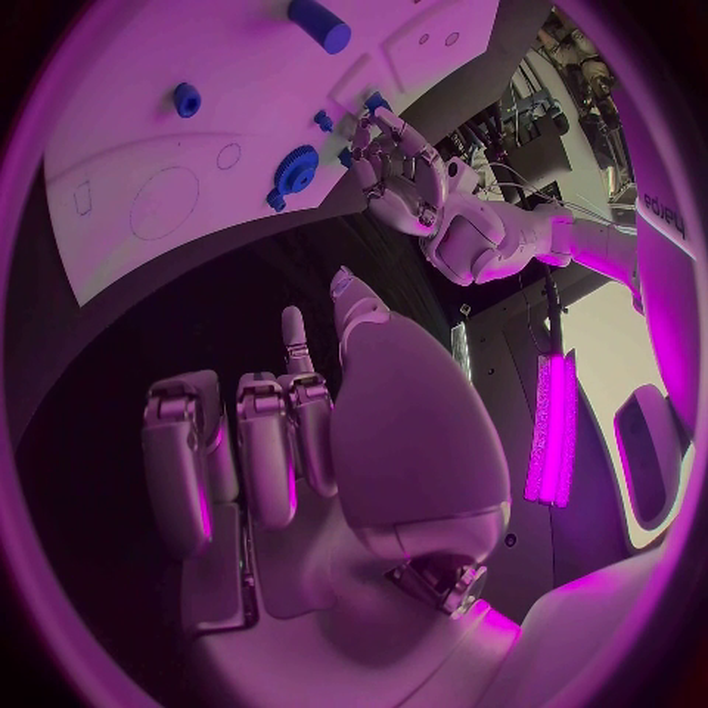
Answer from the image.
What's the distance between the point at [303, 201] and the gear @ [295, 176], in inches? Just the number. 4.5
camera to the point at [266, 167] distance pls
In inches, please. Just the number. 6.7
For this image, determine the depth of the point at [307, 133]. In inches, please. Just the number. 6.5
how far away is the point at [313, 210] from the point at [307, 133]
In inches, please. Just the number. 8.8
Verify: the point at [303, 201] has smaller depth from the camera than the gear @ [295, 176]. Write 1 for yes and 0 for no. 0
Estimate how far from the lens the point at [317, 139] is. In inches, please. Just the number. 7.3
